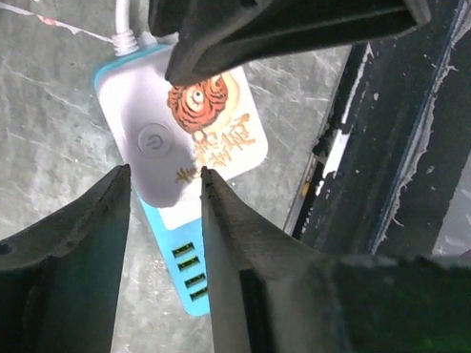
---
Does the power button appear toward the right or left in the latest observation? Left
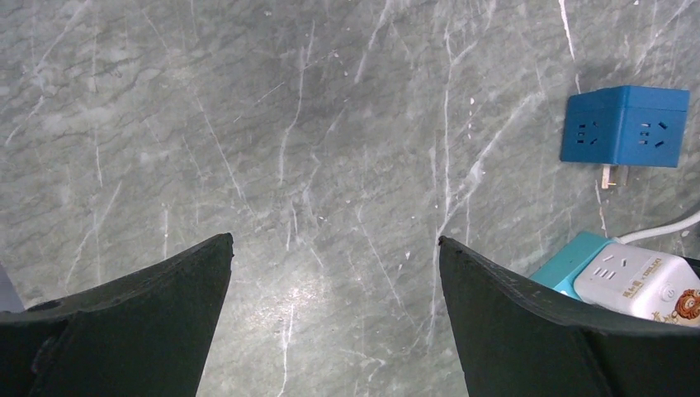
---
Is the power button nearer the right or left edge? Right
